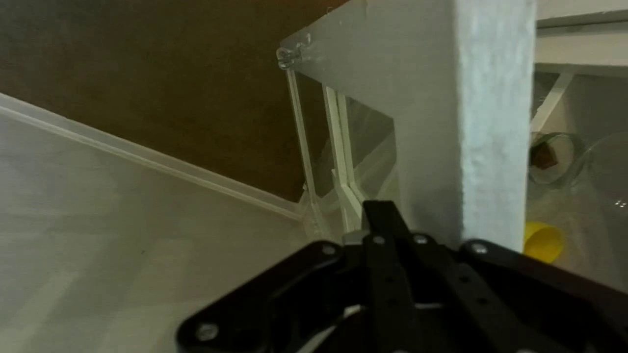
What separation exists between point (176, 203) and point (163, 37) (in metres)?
0.461

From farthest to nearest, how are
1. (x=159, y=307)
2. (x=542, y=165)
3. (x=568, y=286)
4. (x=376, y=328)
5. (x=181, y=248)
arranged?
(x=181, y=248)
(x=159, y=307)
(x=542, y=165)
(x=568, y=286)
(x=376, y=328)

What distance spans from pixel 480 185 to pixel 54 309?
531 mm

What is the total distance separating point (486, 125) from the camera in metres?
0.118

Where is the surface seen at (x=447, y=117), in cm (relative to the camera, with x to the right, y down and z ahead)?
(4.5, -2.1, 12.2)

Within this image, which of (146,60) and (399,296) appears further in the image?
(146,60)

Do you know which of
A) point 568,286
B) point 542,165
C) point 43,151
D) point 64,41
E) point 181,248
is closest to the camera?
point 568,286

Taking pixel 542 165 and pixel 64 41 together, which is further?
pixel 64 41

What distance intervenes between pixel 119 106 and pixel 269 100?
422 millimetres

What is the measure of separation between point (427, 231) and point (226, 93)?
98.4 cm

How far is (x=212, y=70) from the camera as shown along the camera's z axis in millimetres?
1016

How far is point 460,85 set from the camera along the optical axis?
11.4cm

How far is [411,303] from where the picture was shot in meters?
0.089

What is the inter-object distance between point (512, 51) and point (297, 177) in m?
1.060

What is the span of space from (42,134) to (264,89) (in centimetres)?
57.0

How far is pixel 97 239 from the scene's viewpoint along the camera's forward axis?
1.996 feet

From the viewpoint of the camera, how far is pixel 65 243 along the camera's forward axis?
56.8 centimetres

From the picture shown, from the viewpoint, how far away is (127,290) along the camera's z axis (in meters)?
0.533

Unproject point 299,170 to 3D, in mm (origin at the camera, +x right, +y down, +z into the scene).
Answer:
(-56, -25, 1158)

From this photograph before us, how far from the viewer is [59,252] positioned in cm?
54.5

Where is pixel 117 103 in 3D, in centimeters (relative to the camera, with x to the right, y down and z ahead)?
(-56.0, -21.2, 101.5)

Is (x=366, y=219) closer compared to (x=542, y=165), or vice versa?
(x=366, y=219)

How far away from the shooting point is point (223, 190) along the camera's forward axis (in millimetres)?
1024
